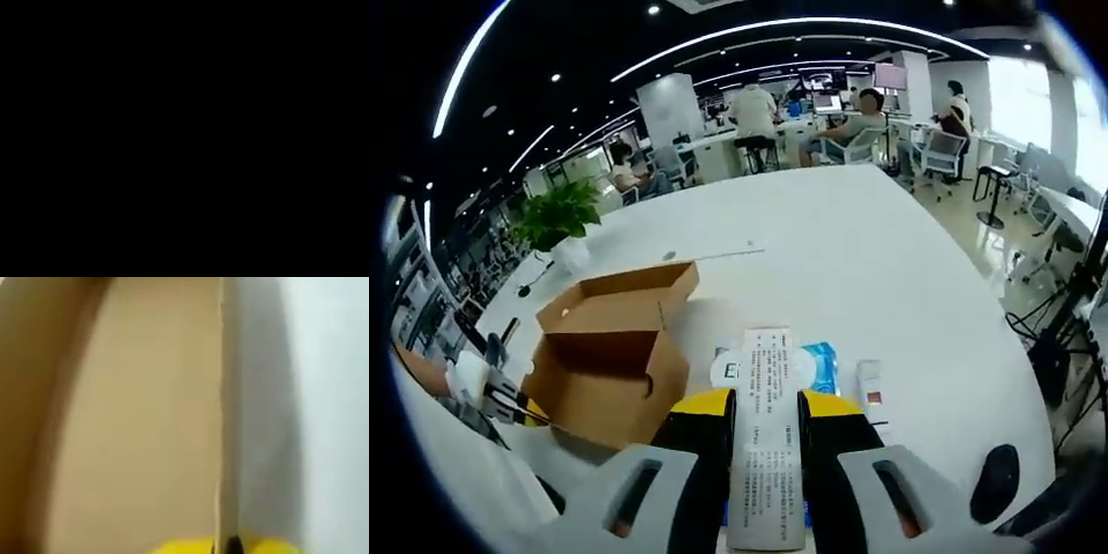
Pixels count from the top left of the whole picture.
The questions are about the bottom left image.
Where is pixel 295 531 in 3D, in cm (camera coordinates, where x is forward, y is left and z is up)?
(14.4, -5.6, -6.2)

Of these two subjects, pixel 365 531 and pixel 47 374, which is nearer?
pixel 365 531

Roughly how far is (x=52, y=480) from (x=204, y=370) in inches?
5.01

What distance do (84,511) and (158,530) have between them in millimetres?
51

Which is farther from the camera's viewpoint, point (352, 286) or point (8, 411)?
point (352, 286)

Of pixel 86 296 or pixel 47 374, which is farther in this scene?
pixel 86 296

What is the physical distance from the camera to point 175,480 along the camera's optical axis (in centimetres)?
17.2

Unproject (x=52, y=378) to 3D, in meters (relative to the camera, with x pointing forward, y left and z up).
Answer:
(0.224, 0.105, 0.028)

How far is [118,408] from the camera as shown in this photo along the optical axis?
20.2 centimetres

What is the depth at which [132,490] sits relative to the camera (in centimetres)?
17.5

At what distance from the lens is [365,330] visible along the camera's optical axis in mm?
182

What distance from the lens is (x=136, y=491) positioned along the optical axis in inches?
6.84

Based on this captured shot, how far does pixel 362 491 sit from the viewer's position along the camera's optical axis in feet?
0.464

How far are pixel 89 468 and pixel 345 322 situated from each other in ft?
0.666

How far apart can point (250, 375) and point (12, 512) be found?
0.184 m

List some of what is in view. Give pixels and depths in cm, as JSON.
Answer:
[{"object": "open shoe box", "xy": [89, 385], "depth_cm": 21.8}]

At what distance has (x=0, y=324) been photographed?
0.171 meters

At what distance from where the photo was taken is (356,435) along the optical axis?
0.155 metres
